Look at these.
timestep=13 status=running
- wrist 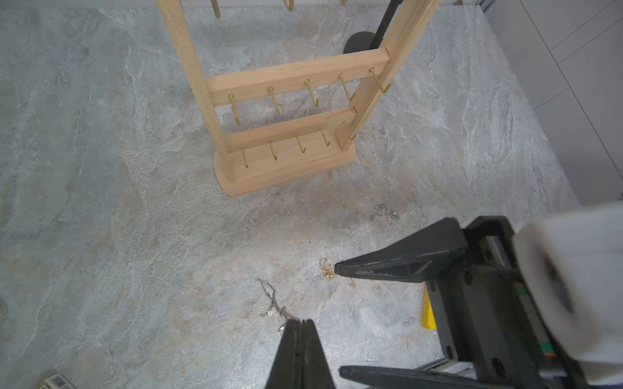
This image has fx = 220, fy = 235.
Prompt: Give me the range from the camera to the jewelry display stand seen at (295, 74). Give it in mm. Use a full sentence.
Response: From where the picture was taken, the jewelry display stand seen at (295, 74) is about 216 mm away.

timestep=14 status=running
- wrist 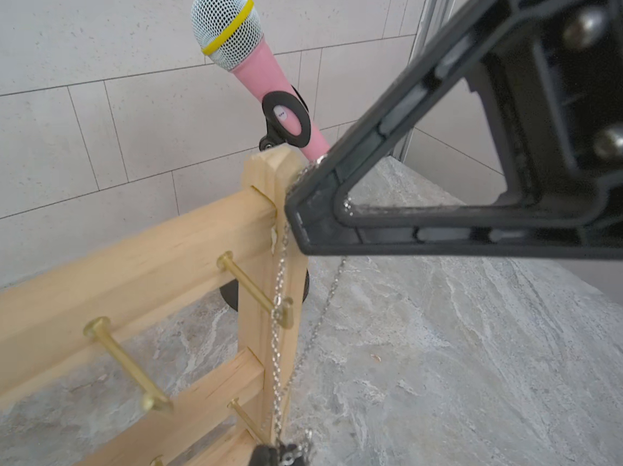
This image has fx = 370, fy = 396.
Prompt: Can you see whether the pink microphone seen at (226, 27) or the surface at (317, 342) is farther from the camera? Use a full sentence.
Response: Of the pair the pink microphone seen at (226, 27) and the surface at (317, 342), the one farther out is the surface at (317, 342).

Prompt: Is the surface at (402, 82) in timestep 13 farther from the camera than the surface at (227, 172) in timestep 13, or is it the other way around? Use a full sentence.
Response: Of the surface at (402, 82) in timestep 13 and the surface at (227, 172) in timestep 13, the more remote from the camera is the surface at (402, 82) in timestep 13.

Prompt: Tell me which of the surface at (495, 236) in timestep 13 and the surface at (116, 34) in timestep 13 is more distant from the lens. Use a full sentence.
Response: Comparing the surface at (116, 34) in timestep 13 and the surface at (495, 236) in timestep 13, the more distant object is the surface at (116, 34) in timestep 13.

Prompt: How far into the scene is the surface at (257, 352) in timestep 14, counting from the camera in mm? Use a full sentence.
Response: Looking through the camera, the surface at (257, 352) in timestep 14 is about 175 mm away.

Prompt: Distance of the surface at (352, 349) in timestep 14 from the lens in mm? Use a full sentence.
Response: The surface at (352, 349) in timestep 14 appears at a camera distance of 397 mm.

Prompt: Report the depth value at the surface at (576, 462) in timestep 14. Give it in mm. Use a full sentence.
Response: The surface at (576, 462) in timestep 14 sits 343 mm from the camera.

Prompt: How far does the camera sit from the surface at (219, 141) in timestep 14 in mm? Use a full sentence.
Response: The camera depth at the surface at (219, 141) in timestep 14 is 508 mm.

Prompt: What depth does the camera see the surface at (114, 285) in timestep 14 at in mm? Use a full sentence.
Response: Measured from the camera, the surface at (114, 285) in timestep 14 is 89 mm away.

